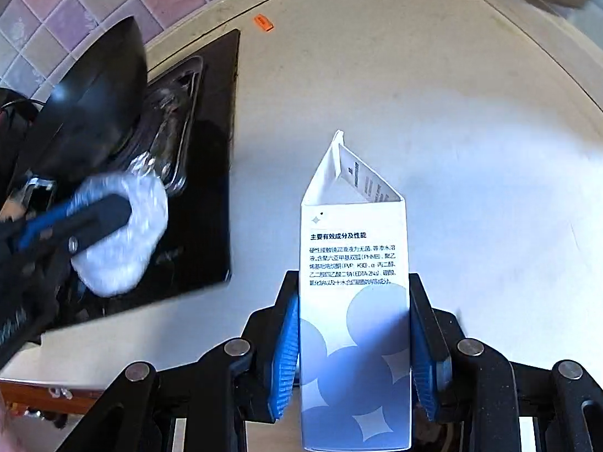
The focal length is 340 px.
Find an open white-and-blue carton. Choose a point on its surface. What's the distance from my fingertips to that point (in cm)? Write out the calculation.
Where the fingertips would meet: at (350, 289), depth: about 12.9 cm
Open white-and-blue carton: at (356, 292), depth: about 9.4 cm
Forward = object depth - fingertip depth = 9.4 - 12.9 = -3.5 cm
Right of the fingertips: about 0.2 cm
Down from the fingertips: about -0.9 cm
Straight-line distance = sqrt(forward^2 + right^2 + down^2) = sqrt((-3.5)^2 + 0.2^2 + (-0.9)^2) = 3.6 cm
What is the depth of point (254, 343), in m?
0.074
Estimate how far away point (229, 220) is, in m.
0.245
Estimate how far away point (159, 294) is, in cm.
23.4
